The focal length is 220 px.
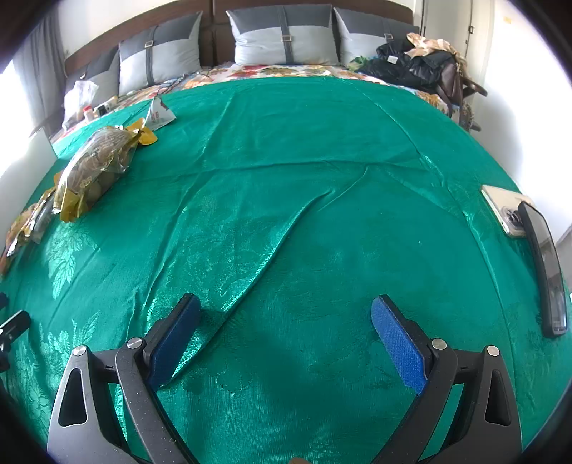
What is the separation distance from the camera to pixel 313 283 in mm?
120

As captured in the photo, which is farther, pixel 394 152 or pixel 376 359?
pixel 394 152

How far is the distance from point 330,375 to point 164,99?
0.558m

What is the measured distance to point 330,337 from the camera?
10.2 centimetres

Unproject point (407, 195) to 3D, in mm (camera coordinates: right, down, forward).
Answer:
(106, -35, 163)

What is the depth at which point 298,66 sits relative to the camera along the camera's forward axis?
838 mm

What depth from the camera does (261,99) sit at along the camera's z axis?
0.301 m

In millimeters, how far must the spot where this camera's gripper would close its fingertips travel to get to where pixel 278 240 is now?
36

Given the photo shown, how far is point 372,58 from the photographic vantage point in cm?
77.2

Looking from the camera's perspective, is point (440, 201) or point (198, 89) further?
point (198, 89)

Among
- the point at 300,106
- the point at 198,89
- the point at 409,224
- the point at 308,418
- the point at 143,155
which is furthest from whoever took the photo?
the point at 198,89

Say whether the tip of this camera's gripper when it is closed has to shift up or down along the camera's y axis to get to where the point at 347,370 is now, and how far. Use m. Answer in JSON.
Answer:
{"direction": "down", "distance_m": 0.030}

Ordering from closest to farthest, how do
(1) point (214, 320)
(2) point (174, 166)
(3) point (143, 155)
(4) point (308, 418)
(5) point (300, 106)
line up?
(4) point (308, 418) → (1) point (214, 320) → (2) point (174, 166) → (3) point (143, 155) → (5) point (300, 106)

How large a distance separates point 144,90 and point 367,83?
1103 mm

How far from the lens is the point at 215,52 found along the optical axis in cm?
91.3

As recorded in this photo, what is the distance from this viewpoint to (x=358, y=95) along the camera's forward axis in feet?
1.059

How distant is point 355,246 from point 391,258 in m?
0.026

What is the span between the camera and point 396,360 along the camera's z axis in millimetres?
73

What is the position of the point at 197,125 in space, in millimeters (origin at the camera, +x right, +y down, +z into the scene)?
(-112, -147, 251)

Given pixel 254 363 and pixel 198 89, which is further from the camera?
pixel 198 89

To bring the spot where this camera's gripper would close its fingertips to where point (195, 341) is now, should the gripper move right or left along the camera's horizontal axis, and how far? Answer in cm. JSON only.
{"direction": "left", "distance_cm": 4.7}

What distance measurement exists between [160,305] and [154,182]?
0.126 m

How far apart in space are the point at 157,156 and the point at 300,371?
24.8 cm

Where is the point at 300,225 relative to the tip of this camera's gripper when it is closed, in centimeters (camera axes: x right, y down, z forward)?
(1.1, -4.4, 1.6)

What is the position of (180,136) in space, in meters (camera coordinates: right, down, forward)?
(-0.129, -0.126, 0.236)

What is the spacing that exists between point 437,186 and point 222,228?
0.197 metres

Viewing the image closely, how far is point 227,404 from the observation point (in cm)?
8.1
